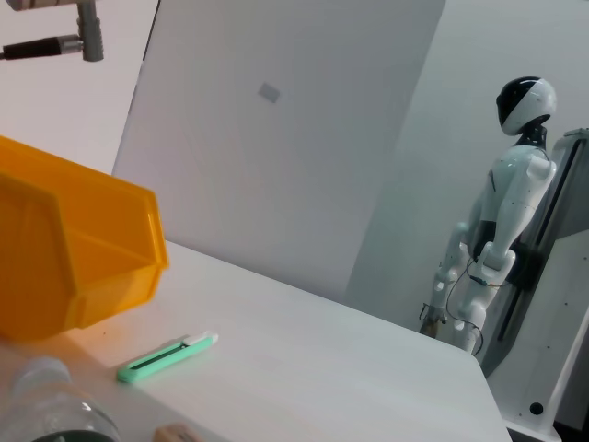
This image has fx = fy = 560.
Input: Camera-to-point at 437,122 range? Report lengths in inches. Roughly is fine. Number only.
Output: 97
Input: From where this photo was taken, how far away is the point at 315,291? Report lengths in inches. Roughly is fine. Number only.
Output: 34
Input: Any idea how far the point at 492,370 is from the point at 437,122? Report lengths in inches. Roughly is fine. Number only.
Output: 43
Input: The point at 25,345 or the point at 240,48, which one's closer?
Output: point at 25,345
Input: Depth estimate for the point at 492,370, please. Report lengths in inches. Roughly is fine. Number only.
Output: 77
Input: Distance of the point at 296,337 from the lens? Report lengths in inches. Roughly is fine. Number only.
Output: 25
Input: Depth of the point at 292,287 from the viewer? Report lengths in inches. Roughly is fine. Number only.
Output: 32
